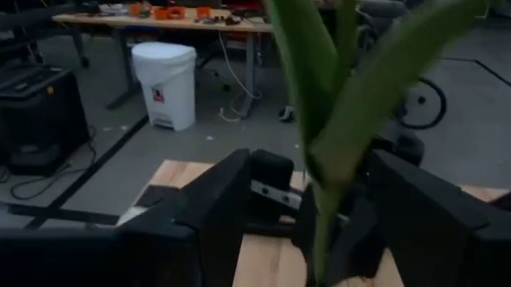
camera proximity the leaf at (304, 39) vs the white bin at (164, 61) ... leaf
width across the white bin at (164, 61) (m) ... 0.360
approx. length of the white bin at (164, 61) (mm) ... 633
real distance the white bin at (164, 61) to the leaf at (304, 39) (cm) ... 231.8
